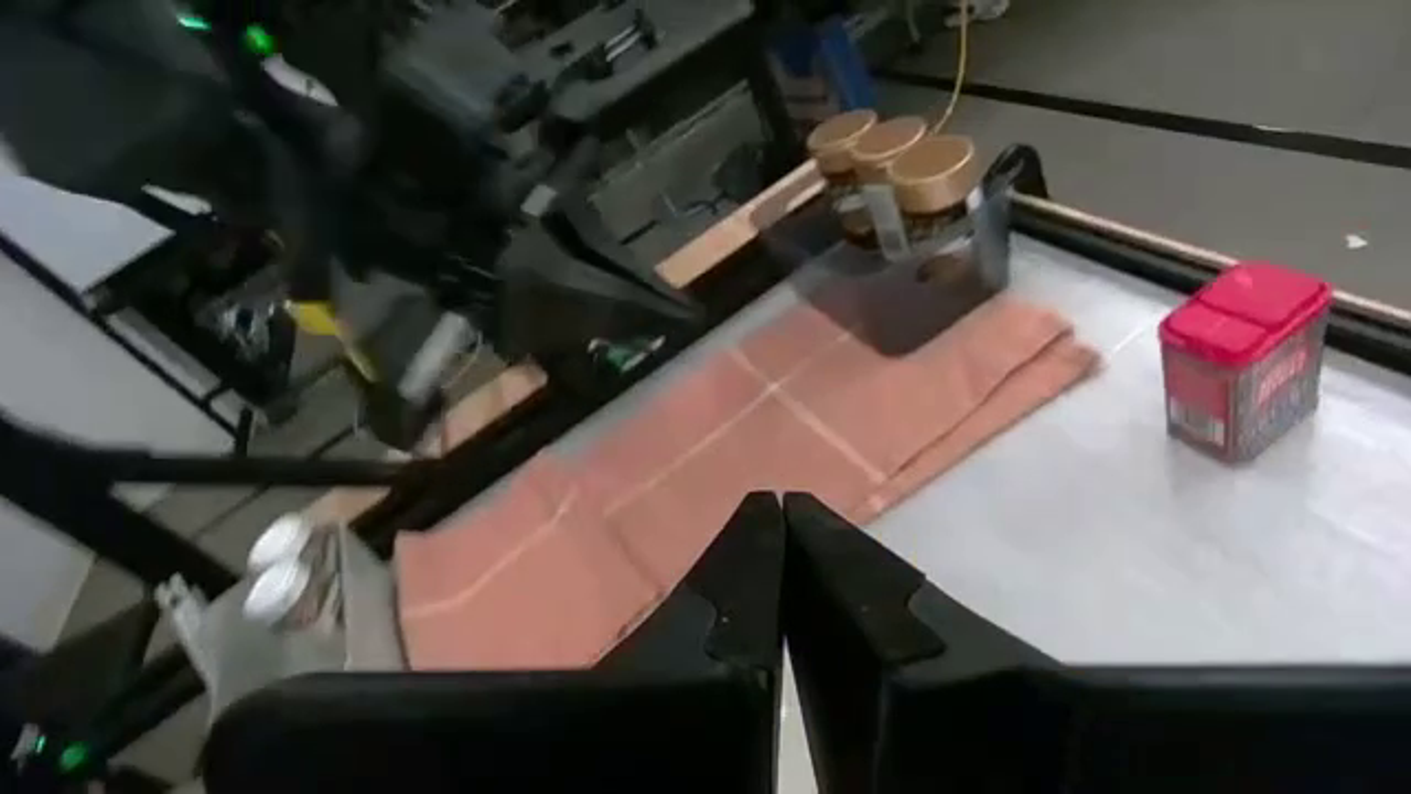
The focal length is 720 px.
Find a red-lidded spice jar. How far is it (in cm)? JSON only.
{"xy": [1242, 360], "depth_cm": 32.9}
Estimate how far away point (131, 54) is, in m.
0.190
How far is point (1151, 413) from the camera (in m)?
0.422
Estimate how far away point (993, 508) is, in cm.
42.4
